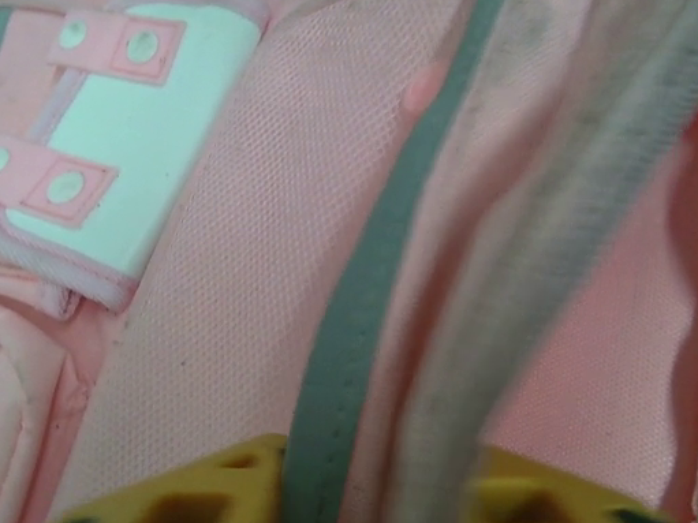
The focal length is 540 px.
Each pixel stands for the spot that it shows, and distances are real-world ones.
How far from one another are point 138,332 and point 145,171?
5.6 cm

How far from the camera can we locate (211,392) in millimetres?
125

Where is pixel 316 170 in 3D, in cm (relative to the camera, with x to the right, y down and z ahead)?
(-0.8, -2.3, 13.3)

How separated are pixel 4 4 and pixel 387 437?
261 millimetres

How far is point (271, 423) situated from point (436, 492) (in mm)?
56

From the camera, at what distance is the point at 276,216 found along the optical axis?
13.1cm

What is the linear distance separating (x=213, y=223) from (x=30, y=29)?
0.508ft

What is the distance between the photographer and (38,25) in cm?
21.8

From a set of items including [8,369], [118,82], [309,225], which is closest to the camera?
[309,225]

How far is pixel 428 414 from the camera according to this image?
79 millimetres

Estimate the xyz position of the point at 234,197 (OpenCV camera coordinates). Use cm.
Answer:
(-2.9, -1.6, 13.7)

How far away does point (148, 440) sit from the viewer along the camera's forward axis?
128 millimetres

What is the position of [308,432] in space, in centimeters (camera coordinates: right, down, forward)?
(-0.6, 2.5, 7.7)

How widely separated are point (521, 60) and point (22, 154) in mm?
169

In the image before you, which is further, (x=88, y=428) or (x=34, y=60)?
(x=34, y=60)

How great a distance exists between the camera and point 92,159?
0.18 metres

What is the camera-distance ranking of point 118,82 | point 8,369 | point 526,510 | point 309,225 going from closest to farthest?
point 526,510 < point 309,225 < point 8,369 < point 118,82

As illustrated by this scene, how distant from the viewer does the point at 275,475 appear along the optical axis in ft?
0.24

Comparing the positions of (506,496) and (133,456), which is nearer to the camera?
(506,496)

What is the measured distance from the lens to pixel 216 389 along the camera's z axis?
0.12 meters

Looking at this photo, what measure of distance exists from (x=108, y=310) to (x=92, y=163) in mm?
51

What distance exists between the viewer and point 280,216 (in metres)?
0.13

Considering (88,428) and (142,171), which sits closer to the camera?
(88,428)
